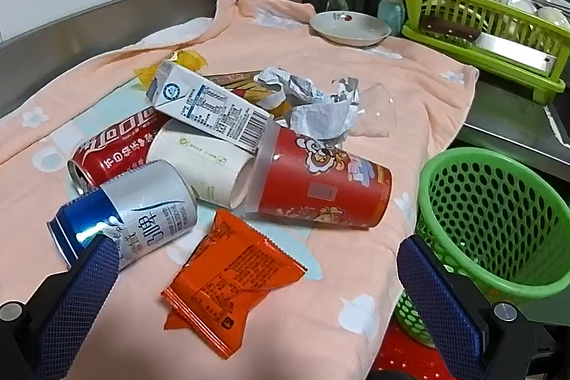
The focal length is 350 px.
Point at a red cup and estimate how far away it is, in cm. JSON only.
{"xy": [323, 182], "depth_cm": 26.5}
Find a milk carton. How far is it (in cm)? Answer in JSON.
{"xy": [208, 106], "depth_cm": 29.9}
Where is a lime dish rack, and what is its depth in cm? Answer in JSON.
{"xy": [486, 30], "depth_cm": 56.1}
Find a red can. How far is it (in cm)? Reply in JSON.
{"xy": [115, 143], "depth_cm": 29.1}
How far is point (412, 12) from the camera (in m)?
0.636
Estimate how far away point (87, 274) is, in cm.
8.6
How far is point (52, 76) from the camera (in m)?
0.468
